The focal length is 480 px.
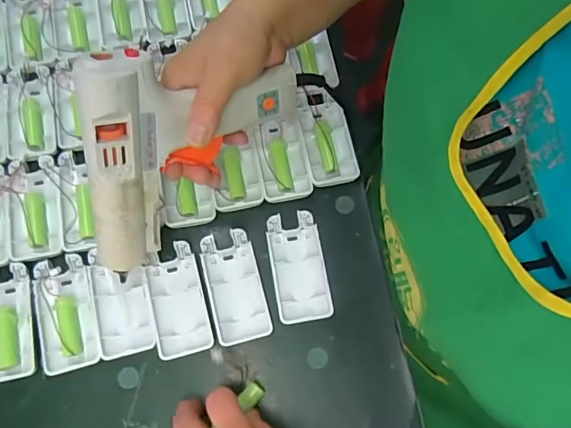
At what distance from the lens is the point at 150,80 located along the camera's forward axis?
32.0 cm

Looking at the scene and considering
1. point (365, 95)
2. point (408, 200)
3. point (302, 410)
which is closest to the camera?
point (408, 200)

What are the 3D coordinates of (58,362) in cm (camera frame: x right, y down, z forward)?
(-18.7, 12.3, 39.5)

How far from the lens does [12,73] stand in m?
0.476

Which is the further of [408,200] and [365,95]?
[365,95]

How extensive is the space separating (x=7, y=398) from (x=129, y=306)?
119mm

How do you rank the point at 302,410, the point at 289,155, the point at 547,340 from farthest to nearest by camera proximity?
the point at 289,155 > the point at 302,410 > the point at 547,340

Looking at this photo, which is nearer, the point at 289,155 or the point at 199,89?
the point at 199,89

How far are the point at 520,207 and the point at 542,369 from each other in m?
0.089

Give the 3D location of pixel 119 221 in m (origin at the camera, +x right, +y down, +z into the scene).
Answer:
(-0.125, 0.006, 0.361)

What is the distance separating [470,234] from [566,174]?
2.55 inches

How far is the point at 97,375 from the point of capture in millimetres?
399

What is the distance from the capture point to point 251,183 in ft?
1.458

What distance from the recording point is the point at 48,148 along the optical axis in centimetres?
45.2

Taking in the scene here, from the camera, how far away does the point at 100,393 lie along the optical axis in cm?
39.6

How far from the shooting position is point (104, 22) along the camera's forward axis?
50.3 cm

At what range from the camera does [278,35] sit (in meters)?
0.373

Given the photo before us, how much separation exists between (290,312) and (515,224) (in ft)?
0.667

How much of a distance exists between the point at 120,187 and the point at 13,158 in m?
0.173

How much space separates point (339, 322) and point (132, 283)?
184 millimetres

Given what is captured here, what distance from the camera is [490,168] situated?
28.6 cm

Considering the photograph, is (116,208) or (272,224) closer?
(116,208)

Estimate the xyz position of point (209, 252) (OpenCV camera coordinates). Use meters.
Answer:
(-0.068, 0.034, 0.425)
